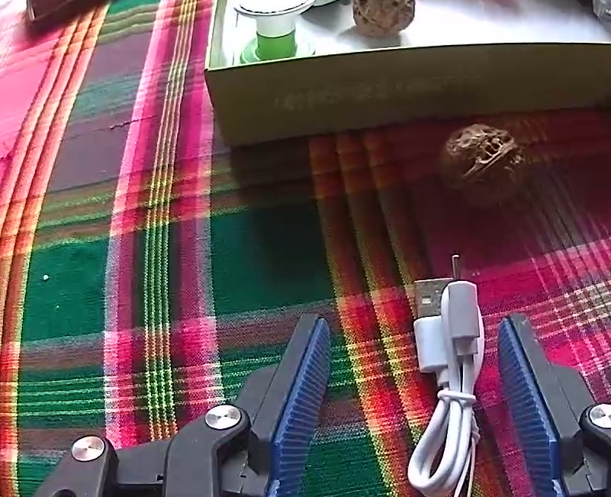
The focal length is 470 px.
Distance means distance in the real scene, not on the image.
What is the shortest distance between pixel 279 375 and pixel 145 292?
0.07m

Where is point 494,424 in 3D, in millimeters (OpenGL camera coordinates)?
(48, -48, -113)

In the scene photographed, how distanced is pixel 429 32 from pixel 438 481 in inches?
7.47

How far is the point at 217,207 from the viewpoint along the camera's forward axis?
161mm

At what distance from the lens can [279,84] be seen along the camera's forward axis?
14.7cm

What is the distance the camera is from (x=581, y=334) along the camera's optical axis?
121mm

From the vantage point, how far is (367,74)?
14.6 cm

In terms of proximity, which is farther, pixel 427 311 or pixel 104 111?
pixel 104 111

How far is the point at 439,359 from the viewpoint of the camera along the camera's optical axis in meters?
0.12

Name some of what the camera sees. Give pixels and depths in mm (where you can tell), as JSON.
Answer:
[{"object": "plaid cloth", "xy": [123, 223], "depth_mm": 162}, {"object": "white USB cable", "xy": [451, 375]}]

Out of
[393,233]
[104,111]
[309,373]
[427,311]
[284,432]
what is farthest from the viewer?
[104,111]

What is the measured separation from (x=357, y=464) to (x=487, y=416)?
37 millimetres

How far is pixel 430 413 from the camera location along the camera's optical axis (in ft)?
0.38

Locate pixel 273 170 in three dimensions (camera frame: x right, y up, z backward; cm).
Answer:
(-1.2, 2.7, -16.6)

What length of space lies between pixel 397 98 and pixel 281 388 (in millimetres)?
109

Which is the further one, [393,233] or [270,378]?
[393,233]

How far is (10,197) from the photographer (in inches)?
6.98

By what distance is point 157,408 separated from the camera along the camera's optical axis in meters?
0.13
